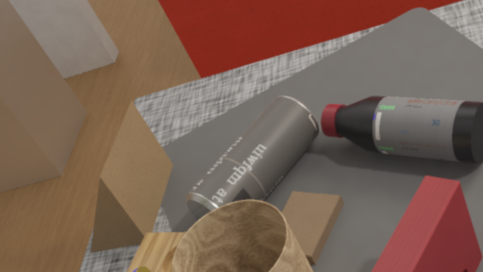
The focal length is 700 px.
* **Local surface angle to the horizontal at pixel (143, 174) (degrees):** 90
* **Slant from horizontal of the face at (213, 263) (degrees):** 89
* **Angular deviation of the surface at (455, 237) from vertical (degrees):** 0
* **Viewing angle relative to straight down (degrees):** 55
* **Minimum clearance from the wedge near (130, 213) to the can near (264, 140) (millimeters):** 54
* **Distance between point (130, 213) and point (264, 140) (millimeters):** 137
